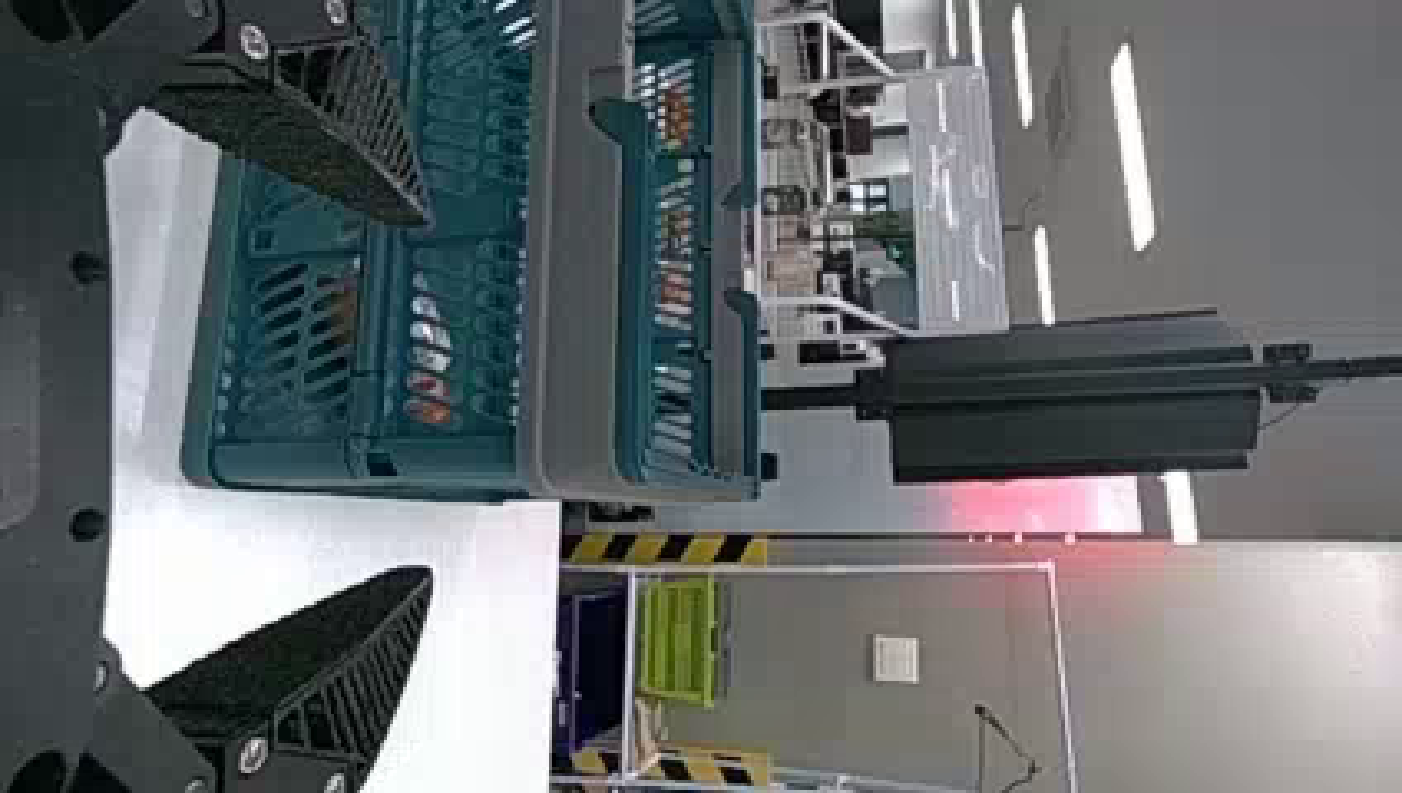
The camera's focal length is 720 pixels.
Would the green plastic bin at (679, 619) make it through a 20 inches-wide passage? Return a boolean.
true
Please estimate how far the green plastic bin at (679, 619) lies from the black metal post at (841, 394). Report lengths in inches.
32.3 inches
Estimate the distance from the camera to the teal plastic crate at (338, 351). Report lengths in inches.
14.3 inches
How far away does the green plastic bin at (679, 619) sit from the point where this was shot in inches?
76.4 inches
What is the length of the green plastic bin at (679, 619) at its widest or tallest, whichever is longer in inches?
12.1 inches
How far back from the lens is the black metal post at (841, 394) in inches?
60.0 inches
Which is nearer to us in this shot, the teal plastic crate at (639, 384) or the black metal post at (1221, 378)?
the teal plastic crate
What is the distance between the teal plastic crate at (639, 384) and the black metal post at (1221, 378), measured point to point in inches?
57.1 inches
